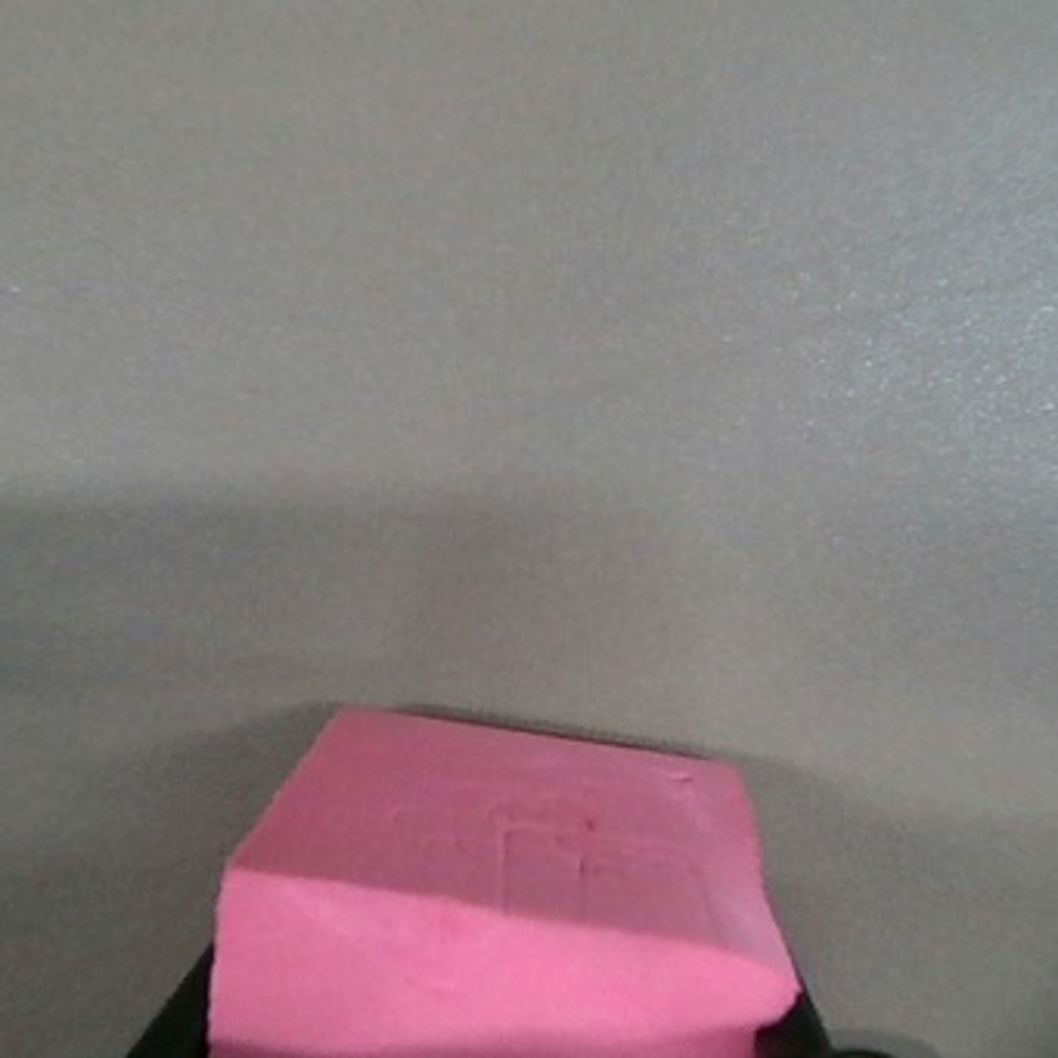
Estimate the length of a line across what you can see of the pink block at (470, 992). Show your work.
Actual span ≈ 5.9 cm
Edge pixels: (215, 986), (789, 1000)
Span in the image = √((789 - 215)² + (1000 - 986)²) = 574 px
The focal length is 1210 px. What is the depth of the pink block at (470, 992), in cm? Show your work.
Depth = focal length × actual span / span in the image = 1210 × 5.9 / 574 = 12.4 cm
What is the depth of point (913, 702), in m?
0.187
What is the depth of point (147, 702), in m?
0.190
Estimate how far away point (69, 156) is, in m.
0.185
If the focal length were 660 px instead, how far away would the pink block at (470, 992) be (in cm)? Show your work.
Depth = focal length × actual span / span in the image = 660 × 5.9 / 574 = 6.8 cm
